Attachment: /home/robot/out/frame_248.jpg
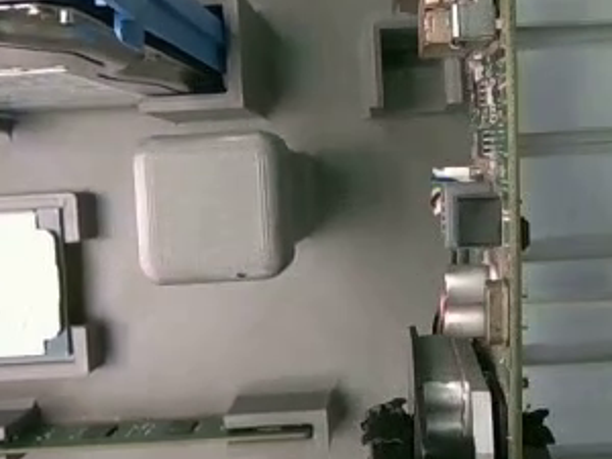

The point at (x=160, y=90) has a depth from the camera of 25 centimeters.
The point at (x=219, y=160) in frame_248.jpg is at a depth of 16 centimeters.
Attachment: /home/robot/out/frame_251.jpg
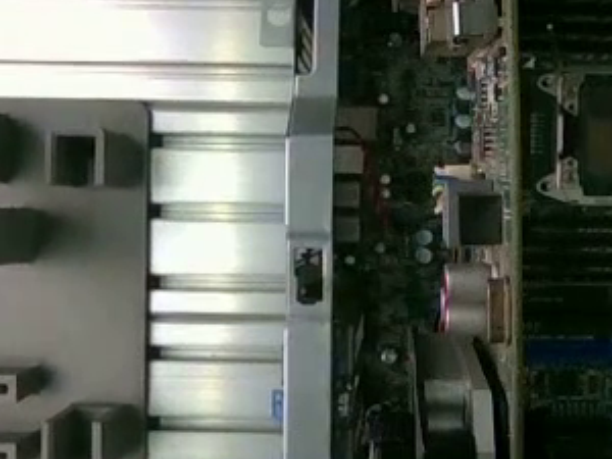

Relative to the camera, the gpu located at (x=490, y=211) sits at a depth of 14 centimeters.
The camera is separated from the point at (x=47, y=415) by 47 centimeters.
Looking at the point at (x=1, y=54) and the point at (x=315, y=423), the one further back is the point at (x=1, y=54).
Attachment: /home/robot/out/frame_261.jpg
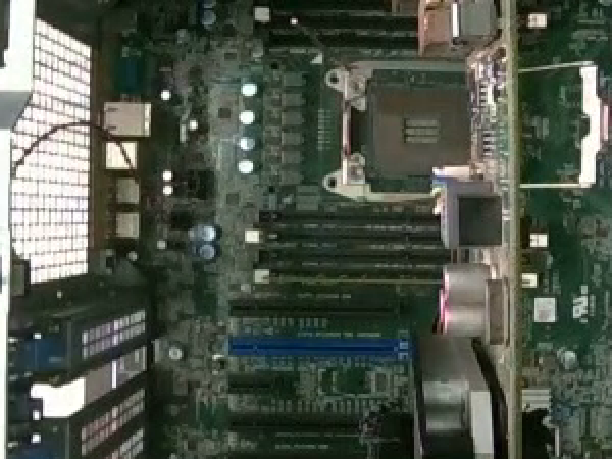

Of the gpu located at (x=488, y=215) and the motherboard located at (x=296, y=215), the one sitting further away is the motherboard.
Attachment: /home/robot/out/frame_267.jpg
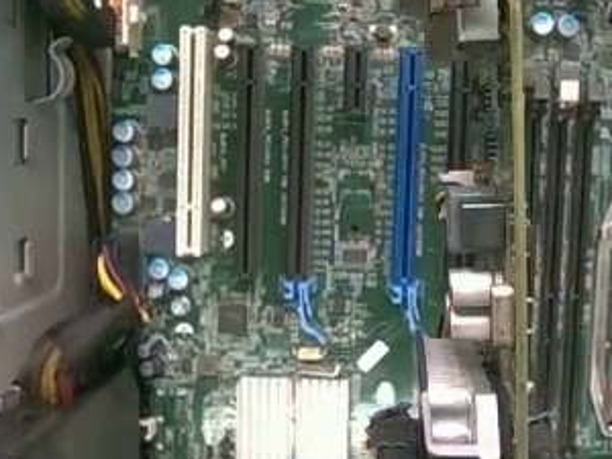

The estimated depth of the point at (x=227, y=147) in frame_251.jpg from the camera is 46 centimeters.
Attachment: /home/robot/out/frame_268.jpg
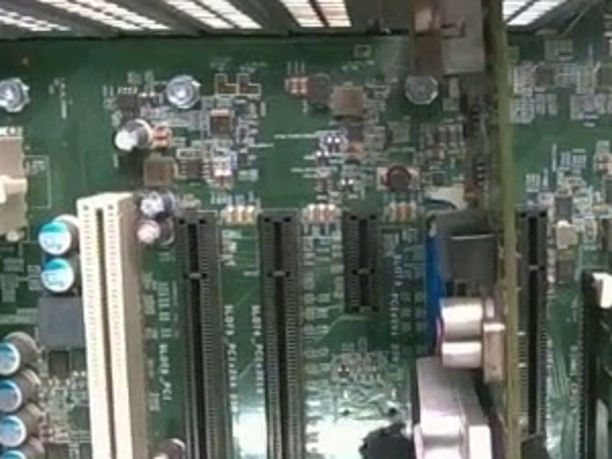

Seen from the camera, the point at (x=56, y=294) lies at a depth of 21 centimeters.
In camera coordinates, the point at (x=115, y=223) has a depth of 20 centimeters.
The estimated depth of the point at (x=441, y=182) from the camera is 20 centimeters.
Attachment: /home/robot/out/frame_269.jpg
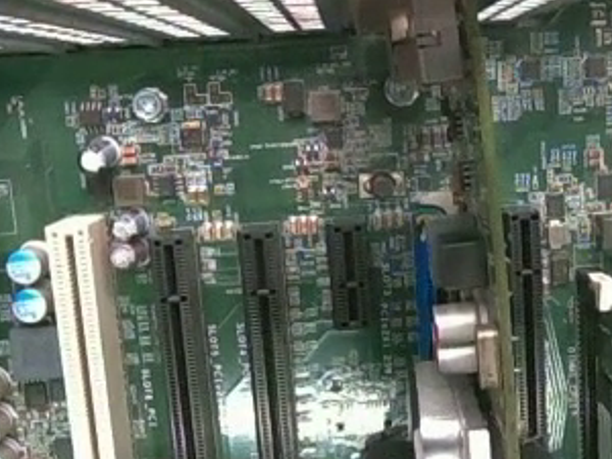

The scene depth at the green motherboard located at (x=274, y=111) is 19 centimeters.
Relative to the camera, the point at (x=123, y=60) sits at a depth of 19 centimeters.
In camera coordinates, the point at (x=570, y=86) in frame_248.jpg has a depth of 29 centimeters.
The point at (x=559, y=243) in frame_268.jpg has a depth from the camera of 20 centimeters.
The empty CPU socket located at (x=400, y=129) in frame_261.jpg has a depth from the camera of 43 centimeters.
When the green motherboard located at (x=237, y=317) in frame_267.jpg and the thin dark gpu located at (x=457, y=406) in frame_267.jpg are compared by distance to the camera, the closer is the thin dark gpu.
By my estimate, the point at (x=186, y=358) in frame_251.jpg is 47 centimeters from the camera.
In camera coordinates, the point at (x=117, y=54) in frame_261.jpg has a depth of 44 centimeters.
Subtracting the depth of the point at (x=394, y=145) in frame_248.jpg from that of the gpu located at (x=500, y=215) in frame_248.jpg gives -16 centimeters.
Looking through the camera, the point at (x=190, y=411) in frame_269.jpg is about 20 centimeters away.
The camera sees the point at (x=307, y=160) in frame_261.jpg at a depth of 44 centimeters.
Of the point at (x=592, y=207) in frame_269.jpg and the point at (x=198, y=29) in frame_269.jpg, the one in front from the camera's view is the point at (x=198, y=29) in frame_269.jpg.
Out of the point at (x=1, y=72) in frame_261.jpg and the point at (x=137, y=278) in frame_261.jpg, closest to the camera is the point at (x=1, y=72) in frame_261.jpg.
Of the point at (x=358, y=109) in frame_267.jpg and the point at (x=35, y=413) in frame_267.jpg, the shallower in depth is the point at (x=35, y=413) in frame_267.jpg.
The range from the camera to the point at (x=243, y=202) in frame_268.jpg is 21 centimeters.
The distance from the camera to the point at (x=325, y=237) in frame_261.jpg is 43 centimeters.
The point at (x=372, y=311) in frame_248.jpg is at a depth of 30 centimeters.
